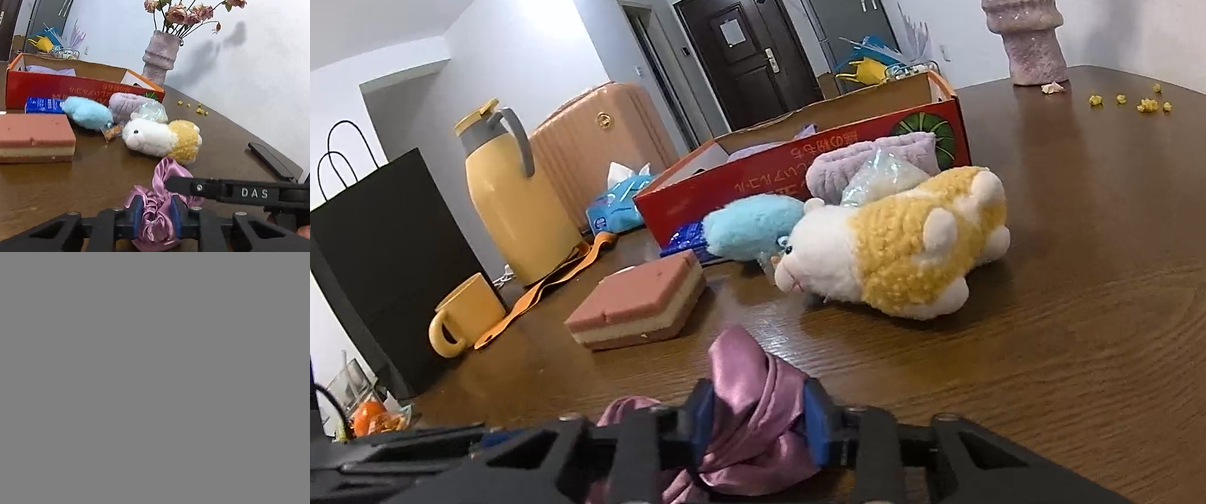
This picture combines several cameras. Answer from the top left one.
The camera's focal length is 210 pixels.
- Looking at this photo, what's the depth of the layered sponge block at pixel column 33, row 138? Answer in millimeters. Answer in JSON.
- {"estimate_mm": 195}
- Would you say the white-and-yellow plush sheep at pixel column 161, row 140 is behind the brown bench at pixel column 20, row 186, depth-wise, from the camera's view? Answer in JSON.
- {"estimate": true}
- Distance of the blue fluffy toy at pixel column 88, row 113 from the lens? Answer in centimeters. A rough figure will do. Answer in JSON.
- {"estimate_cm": 29}
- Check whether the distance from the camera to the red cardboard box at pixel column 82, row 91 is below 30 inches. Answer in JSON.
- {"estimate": true}
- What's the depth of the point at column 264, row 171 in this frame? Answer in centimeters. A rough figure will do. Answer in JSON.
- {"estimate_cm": 42}
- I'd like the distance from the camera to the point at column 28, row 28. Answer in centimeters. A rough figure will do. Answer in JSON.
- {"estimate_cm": 228}
